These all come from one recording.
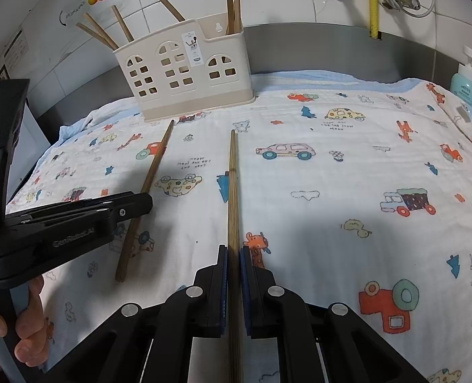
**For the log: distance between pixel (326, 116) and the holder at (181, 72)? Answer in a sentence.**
The distance of pixel (326, 116) from the holder at (181, 72) is about 20.3 cm.

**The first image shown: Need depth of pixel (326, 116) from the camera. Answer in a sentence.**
In camera coordinates, pixel (326, 116) has a depth of 22.6 cm.

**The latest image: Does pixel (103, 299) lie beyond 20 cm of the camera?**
No.

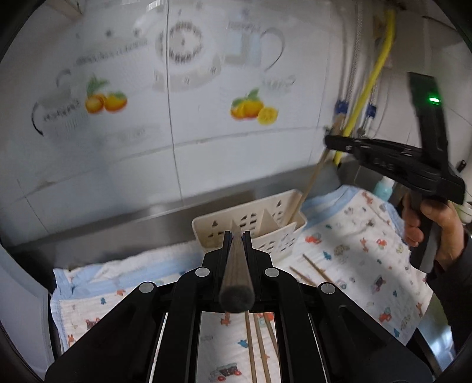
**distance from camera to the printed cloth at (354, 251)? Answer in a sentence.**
Along the camera's viewing axis, the printed cloth at (354, 251) is 37.6 cm out.

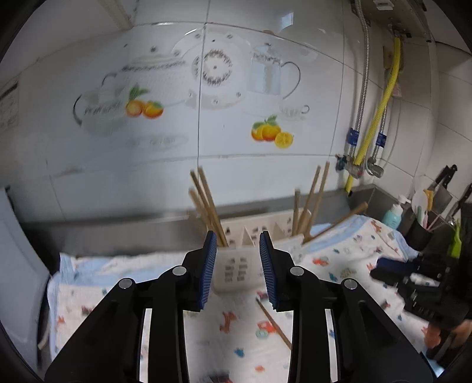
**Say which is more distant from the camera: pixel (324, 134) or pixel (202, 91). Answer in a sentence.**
Of the two, pixel (324, 134) and pixel (202, 91), the farther is pixel (324, 134).

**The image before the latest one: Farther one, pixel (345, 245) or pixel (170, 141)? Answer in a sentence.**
Of pixel (345, 245) and pixel (170, 141), the more remote from the camera is pixel (345, 245).

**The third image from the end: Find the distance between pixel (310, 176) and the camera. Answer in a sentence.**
The scene depth at pixel (310, 176) is 16.5 cm.

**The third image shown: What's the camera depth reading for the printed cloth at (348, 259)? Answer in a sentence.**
Measured from the camera, the printed cloth at (348, 259) is 39.4 cm away.

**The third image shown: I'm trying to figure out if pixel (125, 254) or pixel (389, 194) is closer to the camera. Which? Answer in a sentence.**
Comparing pixel (125, 254) and pixel (389, 194), the smaller distance from the camera belongs to pixel (125, 254).

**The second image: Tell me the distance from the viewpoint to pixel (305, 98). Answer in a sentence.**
The range from the camera to pixel (305, 98) is 32.9 cm.

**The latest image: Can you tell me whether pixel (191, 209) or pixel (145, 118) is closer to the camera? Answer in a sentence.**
For pixel (191, 209) versus pixel (145, 118), closer to the camera is pixel (145, 118).

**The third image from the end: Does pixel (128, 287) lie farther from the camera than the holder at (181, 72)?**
No.

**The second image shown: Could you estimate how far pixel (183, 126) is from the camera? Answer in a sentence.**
Pixel (183, 126) lies at roughly 26.2 cm from the camera.

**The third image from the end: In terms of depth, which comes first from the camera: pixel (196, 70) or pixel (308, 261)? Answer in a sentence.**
Out of pixel (196, 70) and pixel (308, 261), closest to the camera is pixel (308, 261).

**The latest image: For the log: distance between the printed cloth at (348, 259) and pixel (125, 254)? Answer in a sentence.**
The vector from the printed cloth at (348, 259) to pixel (125, 254) has a length of 54.9 cm.

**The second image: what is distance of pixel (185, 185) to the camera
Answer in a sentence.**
Seen from the camera, pixel (185, 185) lies at a depth of 32.9 cm.

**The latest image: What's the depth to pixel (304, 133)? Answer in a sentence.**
Pixel (304, 133) is at a depth of 37.2 cm.

